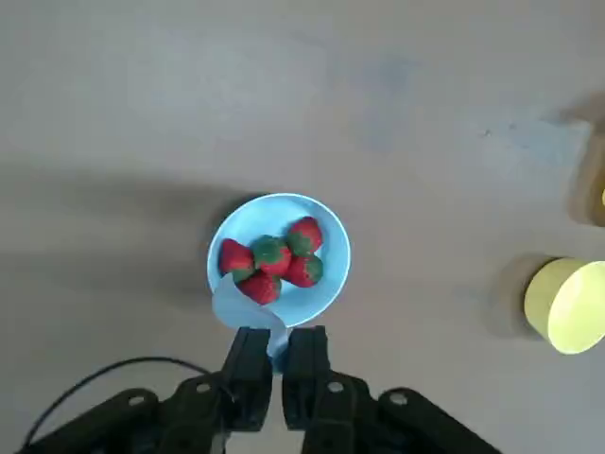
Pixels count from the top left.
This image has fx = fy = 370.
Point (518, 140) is 0.0 centimeters above the table.
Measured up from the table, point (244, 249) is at 2.2 centimeters.
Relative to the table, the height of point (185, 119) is 0.0 centimeters.
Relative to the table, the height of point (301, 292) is 2.2 centimeters.
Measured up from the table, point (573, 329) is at 3.0 centimeters.
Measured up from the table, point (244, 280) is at 2.8 centimeters.
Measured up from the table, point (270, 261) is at 4.2 centimeters.
